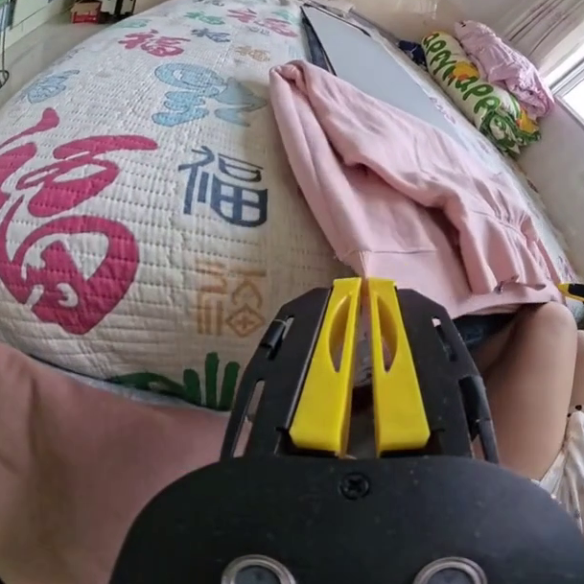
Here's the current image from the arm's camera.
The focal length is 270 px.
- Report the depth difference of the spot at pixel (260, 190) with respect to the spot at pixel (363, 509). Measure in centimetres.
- 32.2 centimetres
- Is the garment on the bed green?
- No, the garment is pink.
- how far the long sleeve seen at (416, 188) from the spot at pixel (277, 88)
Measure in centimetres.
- 37.2 centimetres
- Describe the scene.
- A black gripper with yellow fingers points at a bed covered by a quilted white spread with colourful Chinese characters. A pink long-sleeved garment lies on the bed, with bundled, patterned bedding farther back. Part of a person's bare limb is visible on the right.
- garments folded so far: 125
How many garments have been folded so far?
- 125 garments
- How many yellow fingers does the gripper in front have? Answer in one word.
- Two
